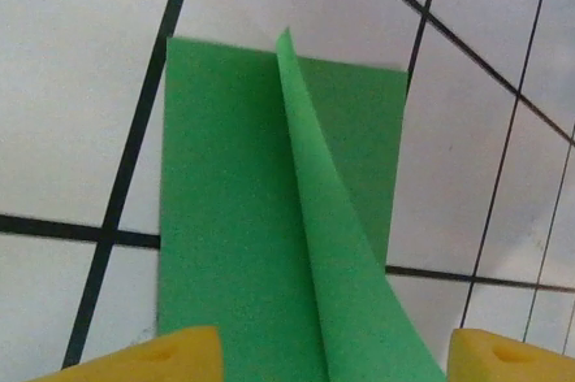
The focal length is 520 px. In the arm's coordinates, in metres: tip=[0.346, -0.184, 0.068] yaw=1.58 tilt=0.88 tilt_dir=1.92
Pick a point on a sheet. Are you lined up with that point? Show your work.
Sheet: at (253, 242)
Where the gripper would land if lowered straight down: (163, 270)
Offset right in the picture ≈ 0.027 m
Offset up in the picture ≈ 0.001 m
Picture right, in the arm's axes = (cos(yaw), sin(yaw)) = (cos(1.58), sin(1.58)) = (-0.009, 1.000)
Picture up, in the arm's axes = (-sin(yaw), cos(yaw)) = (-1.000, -0.009)
Move = offset right * picture right + offset up * picture up = 0.027 * (-0.009, 1.000) + 0.001 * (-1.000, -0.009) = (-0.001, 0.027) m
New position = tip + move = (0.346, -0.184) + (-0.001, 0.027) = (0.345, -0.157) m
Distance to move = sqrt((-0.001)^2 + 0.027^2) = 0.027 m
Lined up (within 0.02 m)? 0.027 >= 0.02, so no
